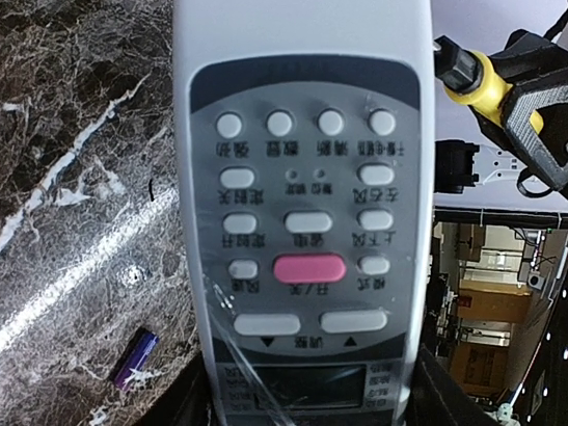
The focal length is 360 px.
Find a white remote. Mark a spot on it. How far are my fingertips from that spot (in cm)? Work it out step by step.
Where the fingertips would meet: pixel (312, 366), depth ≈ 9.2 cm
White remote: pixel (304, 90), depth ≈ 6.7 cm
Forward = object depth − fingertip depth = 6.7 − 9.2 = -2.5 cm
Right of the fingertips ≈ -0.2 cm
Down from the fingertips ≈ -7.1 cm
Straight-line distance = √(forward² + right² + down²) = √((-2.5)² + (-0.2)² + (-7.1)²) = 7.5 cm
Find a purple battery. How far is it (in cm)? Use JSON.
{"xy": [140, 347], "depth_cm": 18.5}
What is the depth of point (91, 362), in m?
0.161
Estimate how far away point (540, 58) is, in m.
0.135
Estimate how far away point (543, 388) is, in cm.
430.1
